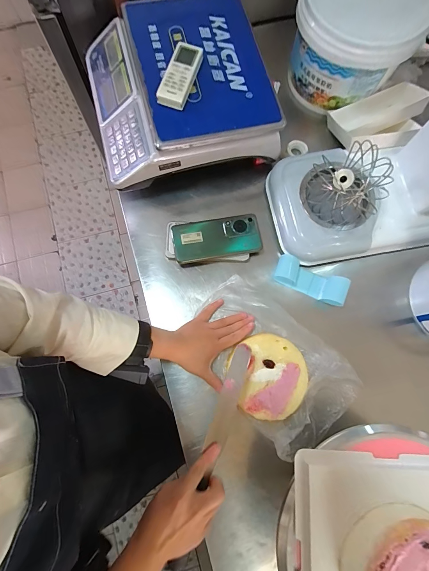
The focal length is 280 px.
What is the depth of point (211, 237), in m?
0.533
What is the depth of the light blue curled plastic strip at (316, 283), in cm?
52.7
